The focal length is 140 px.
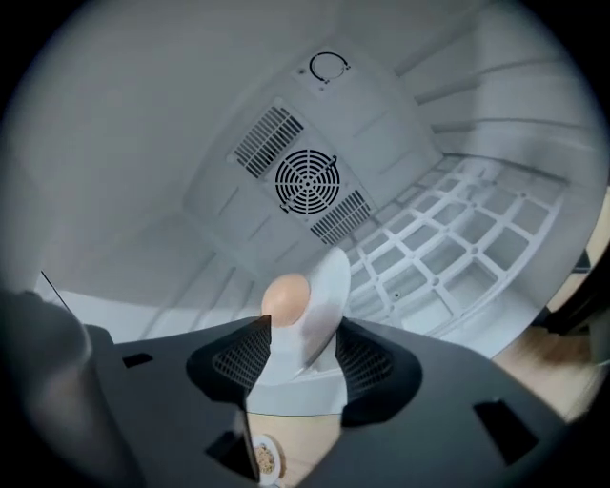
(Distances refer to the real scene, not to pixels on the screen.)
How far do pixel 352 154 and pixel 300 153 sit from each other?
64mm

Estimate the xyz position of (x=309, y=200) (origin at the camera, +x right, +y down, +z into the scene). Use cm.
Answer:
(0.7, -6.1, 18.7)

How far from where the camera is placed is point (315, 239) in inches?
8.78

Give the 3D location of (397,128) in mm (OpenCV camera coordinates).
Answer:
(119, -149, 131)

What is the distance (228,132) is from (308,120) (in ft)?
0.324

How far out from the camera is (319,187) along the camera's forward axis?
0.177 m

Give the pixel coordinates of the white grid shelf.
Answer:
[457,238]

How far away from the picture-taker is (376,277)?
262 mm

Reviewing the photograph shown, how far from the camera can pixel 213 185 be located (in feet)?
0.573

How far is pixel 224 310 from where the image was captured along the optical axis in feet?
0.560

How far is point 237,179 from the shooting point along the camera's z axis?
173 millimetres

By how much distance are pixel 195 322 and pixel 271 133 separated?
0.240 m

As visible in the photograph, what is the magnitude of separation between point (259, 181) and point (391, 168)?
0.176m

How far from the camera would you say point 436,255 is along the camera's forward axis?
212 millimetres

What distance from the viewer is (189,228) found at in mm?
197

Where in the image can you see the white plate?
[326, 282]

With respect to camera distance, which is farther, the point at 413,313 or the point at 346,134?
the point at 413,313

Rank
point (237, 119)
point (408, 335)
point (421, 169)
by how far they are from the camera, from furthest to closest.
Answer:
point (421, 169) > point (237, 119) > point (408, 335)

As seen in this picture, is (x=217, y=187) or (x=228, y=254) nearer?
(x=217, y=187)
